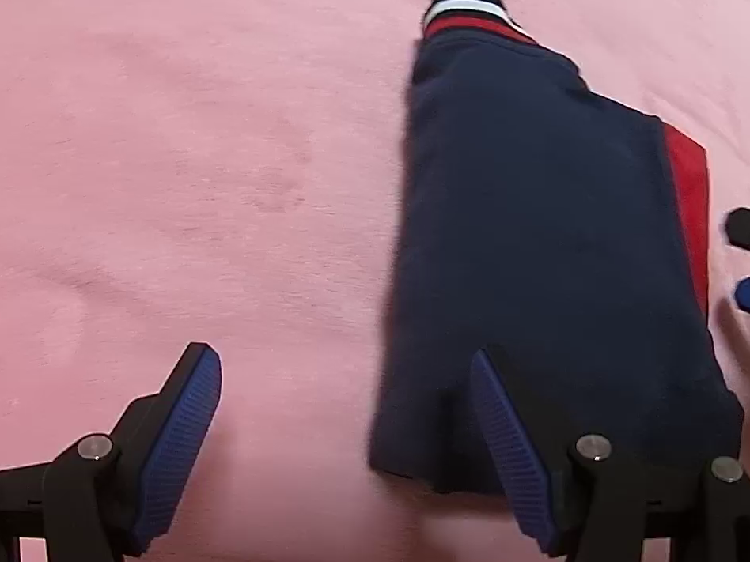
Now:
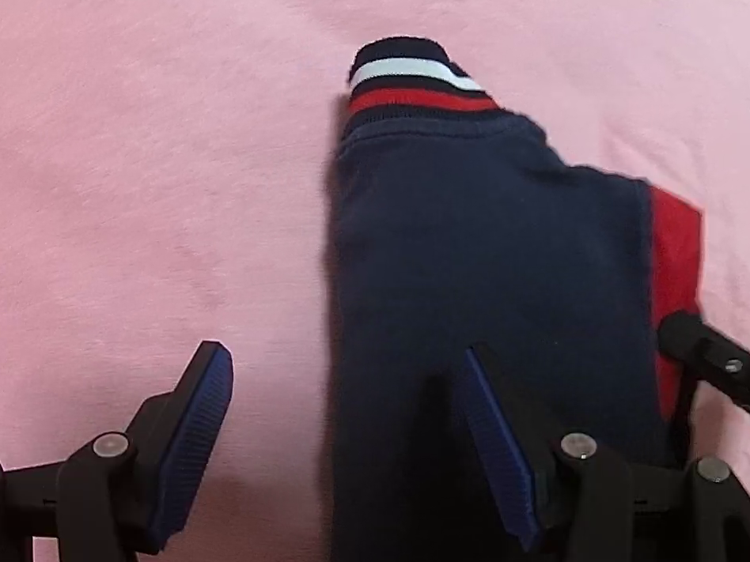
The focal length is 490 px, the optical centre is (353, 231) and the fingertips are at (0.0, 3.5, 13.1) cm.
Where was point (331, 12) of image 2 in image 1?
out of view
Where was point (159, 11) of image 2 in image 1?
out of view
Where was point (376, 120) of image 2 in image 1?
[448, 32]
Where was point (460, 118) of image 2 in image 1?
[513, 41]
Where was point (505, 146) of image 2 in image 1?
[548, 66]
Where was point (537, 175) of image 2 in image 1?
[571, 94]
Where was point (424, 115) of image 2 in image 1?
[485, 32]
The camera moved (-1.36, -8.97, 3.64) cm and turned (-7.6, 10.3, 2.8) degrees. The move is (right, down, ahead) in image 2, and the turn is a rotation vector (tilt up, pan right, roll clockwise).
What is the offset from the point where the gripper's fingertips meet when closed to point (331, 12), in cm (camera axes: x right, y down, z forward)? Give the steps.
Match in image 1: out of view, so can't triangulate
Estimated depth ≈ 23.6 cm
Right of the camera ≈ -1.1 cm
Down from the camera ≈ -11.4 cm
Offset = (right, down, depth) - fingertips = (-1.1, -11.4, 23.6) - (0.0, 3.5, 13.1) = (-1.1, -14.9, 10.5) cm
Is that point where the fingertips would close? no
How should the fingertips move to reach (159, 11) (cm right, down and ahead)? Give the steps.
Match in image 1: out of view, so can't triangulate
Estimated depth ≈ 21.1 cm
Right of the camera ≈ -9.6 cm
Down from the camera ≈ -10.9 cm
Offset = (right, down, depth) - fingertips = (-9.6, -10.9, 21.1) - (0.0, 3.5, 13.1) = (-9.6, -14.4, 8.0) cm
Is that point where the fingertips would close? no
